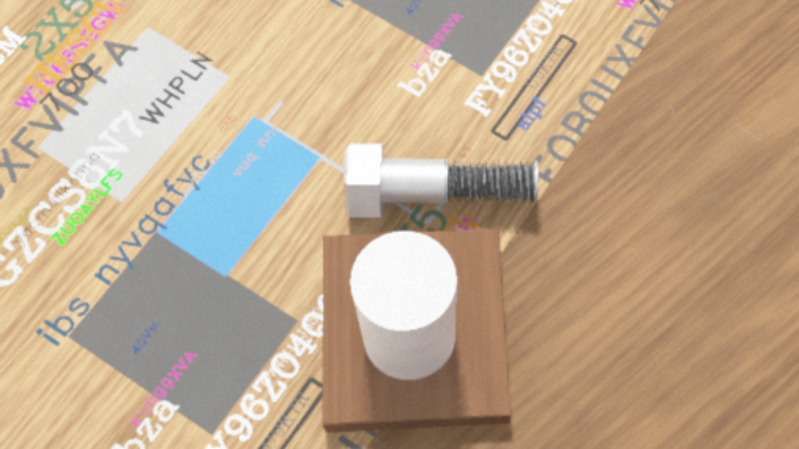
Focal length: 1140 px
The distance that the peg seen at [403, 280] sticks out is 5.4 centimetres.
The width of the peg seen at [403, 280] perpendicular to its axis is 3.1 centimetres.
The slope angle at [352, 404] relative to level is 0 degrees.
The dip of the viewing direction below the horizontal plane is 67 degrees.
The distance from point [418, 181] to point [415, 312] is 7.8 centimetres.
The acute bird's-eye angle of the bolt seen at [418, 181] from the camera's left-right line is 2 degrees.
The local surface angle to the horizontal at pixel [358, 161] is 0 degrees.
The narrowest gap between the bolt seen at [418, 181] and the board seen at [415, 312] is 0.5 centimetres.
